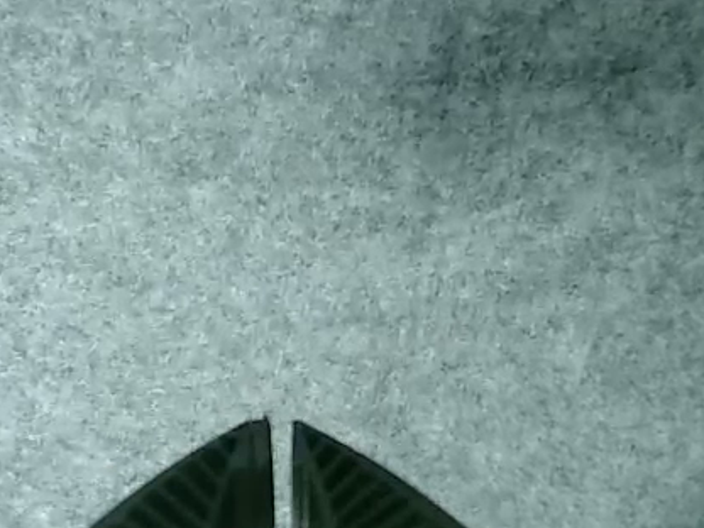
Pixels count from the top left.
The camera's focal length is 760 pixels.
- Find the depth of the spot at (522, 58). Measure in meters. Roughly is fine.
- 0.19 meters
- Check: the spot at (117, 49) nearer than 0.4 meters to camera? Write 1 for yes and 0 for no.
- 1
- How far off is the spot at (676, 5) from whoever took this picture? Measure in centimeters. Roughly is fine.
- 19 centimeters
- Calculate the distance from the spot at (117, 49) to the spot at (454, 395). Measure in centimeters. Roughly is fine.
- 13 centimeters
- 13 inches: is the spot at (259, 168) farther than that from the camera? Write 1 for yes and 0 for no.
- 0
